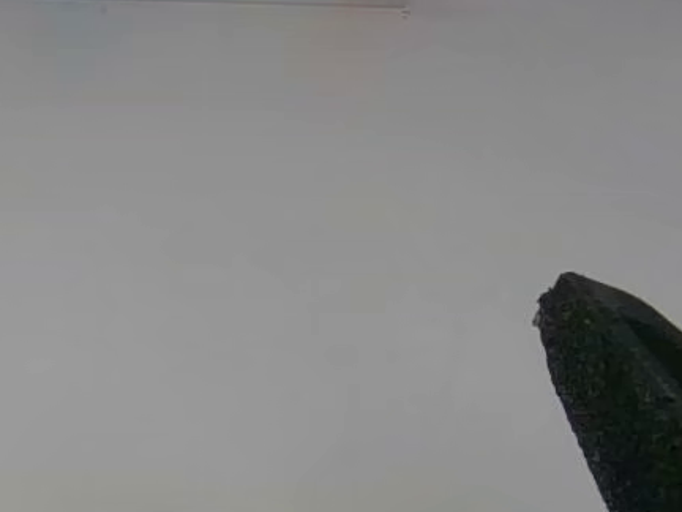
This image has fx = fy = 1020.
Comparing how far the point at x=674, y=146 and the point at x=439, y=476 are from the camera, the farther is the point at x=674, y=146.
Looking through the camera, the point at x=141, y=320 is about 32.4 cm away.
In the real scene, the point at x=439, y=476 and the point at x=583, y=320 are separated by 18.0 cm, point to point.
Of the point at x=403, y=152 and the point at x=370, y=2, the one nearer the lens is the point at x=403, y=152.
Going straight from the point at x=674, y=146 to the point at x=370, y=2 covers 16.7 cm.
